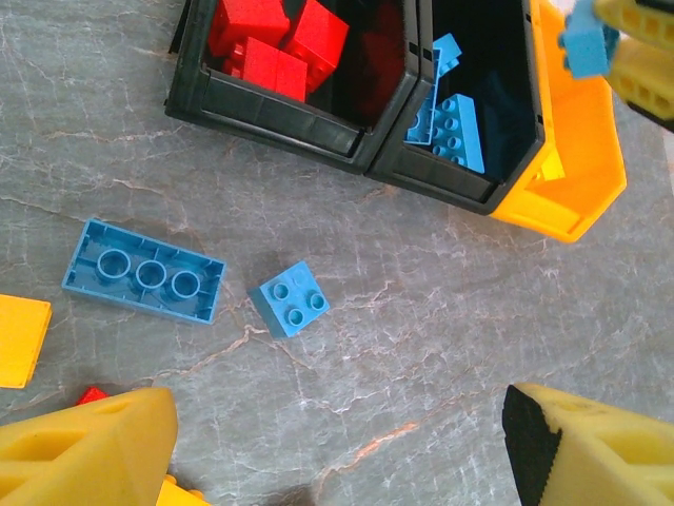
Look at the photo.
### Which side edge of the image is the yellow brick seen at [21, 339] not nearer to than the small blue brick seen at [289, 298], right or left?
right

### Were the yellow brick seen at [21, 339] dragged directly away from the gripper, would it drift left or right in this view?
left

### Which horizontal direction in the image must a gripper holding the long blue brick seen at [142, 271] go to deliver it to the small blue brick seen at [289, 298], left or right?
right

### In a depth map where nearer surfaces are rendered brighter, which of the yellow brick seen at [21, 339] or the small blue brick seen at [289, 298] would appear brighter?
the yellow brick

### Is the long blue brick seen at [142, 271] more or less of a hazard to an arm working on the left side of the view than to one on the right?
more

### If the camera were focused on the yellow brick seen at [21, 339], would switching to the small blue brick seen at [289, 298] mean focusing nearer?
no

